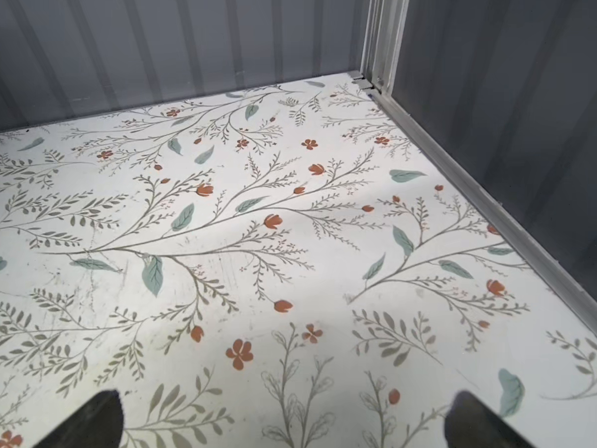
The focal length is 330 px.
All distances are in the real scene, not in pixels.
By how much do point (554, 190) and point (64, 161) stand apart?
1.507ft

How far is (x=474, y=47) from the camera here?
338 millimetres

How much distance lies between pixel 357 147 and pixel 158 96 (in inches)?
11.12

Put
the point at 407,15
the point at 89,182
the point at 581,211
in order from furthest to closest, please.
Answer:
the point at 407,15 → the point at 89,182 → the point at 581,211

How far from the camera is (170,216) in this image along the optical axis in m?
0.280

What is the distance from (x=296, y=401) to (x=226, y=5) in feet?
1.342

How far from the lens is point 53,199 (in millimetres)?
294

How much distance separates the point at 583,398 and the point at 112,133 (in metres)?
0.443

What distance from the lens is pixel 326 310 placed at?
0.222 m

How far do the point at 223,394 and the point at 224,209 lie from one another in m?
0.143

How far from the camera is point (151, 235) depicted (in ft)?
0.870

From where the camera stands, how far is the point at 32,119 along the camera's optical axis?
0.411 metres

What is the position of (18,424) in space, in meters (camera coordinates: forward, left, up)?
(0.177, 0.153, -0.103)

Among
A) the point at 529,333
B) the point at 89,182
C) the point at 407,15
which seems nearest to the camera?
the point at 529,333

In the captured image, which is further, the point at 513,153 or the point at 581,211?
the point at 513,153

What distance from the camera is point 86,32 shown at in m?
0.371

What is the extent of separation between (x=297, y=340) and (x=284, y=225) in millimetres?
93

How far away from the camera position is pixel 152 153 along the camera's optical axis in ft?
1.109

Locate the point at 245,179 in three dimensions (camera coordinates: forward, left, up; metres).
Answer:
(0.310, 0.051, 0.039)

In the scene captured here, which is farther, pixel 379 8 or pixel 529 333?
pixel 379 8

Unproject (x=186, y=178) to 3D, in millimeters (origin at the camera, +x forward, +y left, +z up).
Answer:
(312, 107, 41)

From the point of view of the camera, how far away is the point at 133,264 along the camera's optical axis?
0.809ft
